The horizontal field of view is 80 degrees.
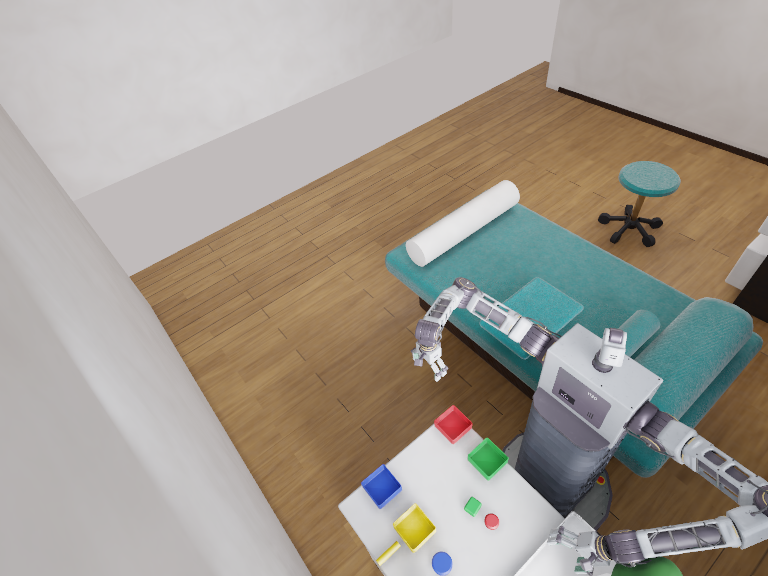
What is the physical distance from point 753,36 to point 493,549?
16.050 ft

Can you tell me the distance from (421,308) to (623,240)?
1889 mm

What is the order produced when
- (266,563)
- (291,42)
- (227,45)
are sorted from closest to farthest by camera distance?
1. (266,563)
2. (227,45)
3. (291,42)

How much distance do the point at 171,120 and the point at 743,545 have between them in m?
6.085

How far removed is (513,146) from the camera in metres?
5.110

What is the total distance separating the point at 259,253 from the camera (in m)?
4.326

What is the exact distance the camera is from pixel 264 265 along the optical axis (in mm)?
4208

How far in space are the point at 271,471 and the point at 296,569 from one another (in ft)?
3.088

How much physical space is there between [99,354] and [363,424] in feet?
7.213

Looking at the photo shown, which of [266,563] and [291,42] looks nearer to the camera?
[266,563]

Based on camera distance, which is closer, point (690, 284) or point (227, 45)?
point (690, 284)

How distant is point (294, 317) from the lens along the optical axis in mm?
3756

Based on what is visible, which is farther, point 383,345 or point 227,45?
point 227,45

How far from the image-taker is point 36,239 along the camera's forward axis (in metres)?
1.222

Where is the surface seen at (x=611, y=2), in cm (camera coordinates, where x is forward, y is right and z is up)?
(481.4, 239.0, 300.0)

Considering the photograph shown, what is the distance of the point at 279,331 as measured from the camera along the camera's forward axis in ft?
12.052

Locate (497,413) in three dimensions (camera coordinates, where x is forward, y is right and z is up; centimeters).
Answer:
(303.0, 75.1, -83.0)

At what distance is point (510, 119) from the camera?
5.502 meters

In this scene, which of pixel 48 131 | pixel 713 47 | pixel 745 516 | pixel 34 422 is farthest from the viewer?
pixel 48 131

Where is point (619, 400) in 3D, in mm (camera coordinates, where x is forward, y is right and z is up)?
(1527, 785, -375)

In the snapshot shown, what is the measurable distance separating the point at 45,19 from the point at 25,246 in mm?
4629

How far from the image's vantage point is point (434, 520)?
1770 mm

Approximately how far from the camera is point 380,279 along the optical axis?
12.951 feet
